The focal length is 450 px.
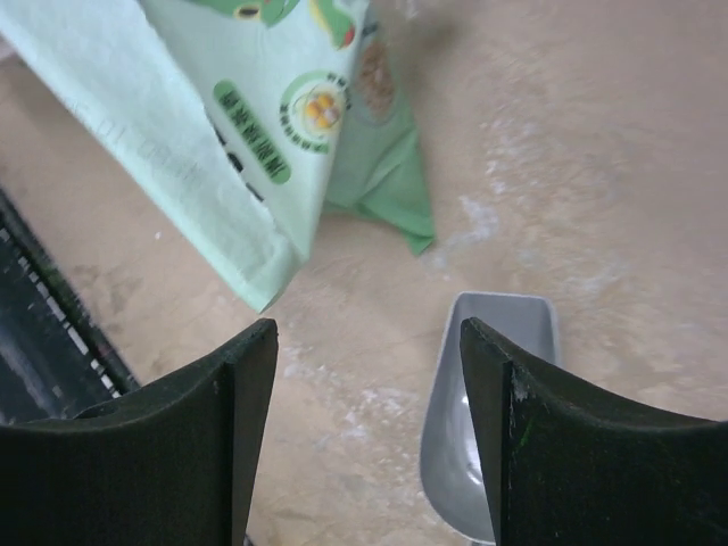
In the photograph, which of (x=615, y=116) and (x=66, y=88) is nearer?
(x=66, y=88)

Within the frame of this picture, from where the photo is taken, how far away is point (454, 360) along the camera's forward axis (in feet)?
0.904

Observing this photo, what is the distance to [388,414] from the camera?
305 mm

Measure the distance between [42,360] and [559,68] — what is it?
0.475 m

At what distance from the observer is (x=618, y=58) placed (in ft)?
0.887

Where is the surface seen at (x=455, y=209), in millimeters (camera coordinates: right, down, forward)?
(56, -46, 296)

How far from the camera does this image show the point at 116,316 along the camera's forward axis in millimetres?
377

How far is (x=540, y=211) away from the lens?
0.920ft

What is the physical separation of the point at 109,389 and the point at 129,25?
1.003 feet

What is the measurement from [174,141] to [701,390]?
0.987 feet

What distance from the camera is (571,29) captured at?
279mm

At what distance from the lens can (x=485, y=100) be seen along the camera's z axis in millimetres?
293

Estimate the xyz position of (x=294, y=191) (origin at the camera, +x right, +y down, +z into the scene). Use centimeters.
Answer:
(-3.4, -3.9, 19.8)

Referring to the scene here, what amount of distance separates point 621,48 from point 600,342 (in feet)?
0.592

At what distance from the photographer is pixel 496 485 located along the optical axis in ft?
0.356

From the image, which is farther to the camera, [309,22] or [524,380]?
[309,22]

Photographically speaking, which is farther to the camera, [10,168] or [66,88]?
[10,168]

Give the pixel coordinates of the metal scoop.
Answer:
(469, 440)
